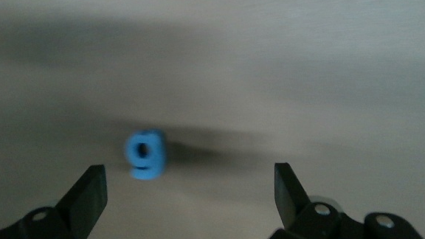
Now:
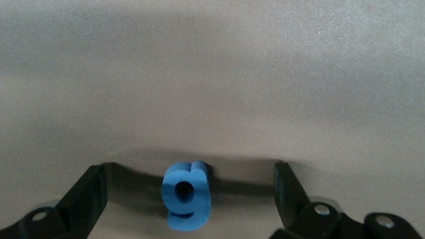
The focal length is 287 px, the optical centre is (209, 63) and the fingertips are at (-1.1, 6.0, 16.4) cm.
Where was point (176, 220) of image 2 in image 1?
[137, 171]
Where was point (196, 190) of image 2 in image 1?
[151, 149]
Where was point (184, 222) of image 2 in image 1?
[142, 173]
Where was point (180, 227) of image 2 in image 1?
[139, 176]
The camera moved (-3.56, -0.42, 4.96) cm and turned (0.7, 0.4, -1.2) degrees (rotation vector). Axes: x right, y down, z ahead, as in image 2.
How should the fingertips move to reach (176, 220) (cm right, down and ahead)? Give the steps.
In image 1: (137, 171)
Lens distortion: small
Without the rotation = (137, 171) rotated by (-0.7, -0.4, 1.2) degrees = (132, 174)
Shift in y = 174 - 220 = -46 px
Pixels from centre = 174 - 63 = 111 px
Depth = (focal length · move down - pixels from centre · move ahead) / shift = (287 · (-0.42) - 111 · 4.96) / (-46) = (-120.54 - 550.56) / (-46) = -671.1 / (-46) = 14.6 cm
Right of the camera = (x - centre x) · depth / focal length = (176 - 209) · 14.6 / 287 = -1.7 cm
Down from the camera = (y - centre y) · depth / focal length = (220 - 63) · 14.6 / 287 = 8.0 cm
Offset = (right, down, depth) - fingertips = (-1.7, 8.0, 14.6) - (-1.1, 6.0, 16.4) = (-0.6, 2.0, -1.8) cm
Between the fingers? no
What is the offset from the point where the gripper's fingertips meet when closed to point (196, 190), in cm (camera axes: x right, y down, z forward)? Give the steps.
In image 1: (151, 149)
Lens distortion: small
Without the rotation = (151, 149) rotated by (-0.7, -0.4, 1.2) degrees = (147, 152)
Shift in x = 147 - 196 = -49 px
Pixels from centre = 147 - 209 = -62 px
Depth = (focal length · move right - pixels from centre · move ahead) / shift = (287 · (-3.56) - (-62) · 4.96) / (-49) = (-1021.72 - (-307.52)) / (-49) = -714.2 / (-49) = 14.6 cm
Right of the camera = (x - centre x) · depth / focal length = (196 - 209) · 14.6 / 287 = -0.7 cm
Down from the camera = (y - centre y) · depth / focal length = (190 - 63) · 14.6 / 287 = 6.5 cm
Offset = (right, down, depth) - fingertips = (-0.7, 6.5, 14.6) - (-1.1, 6.0, 16.4) = (0.4, 0.5, -1.8) cm
Between the fingers? yes
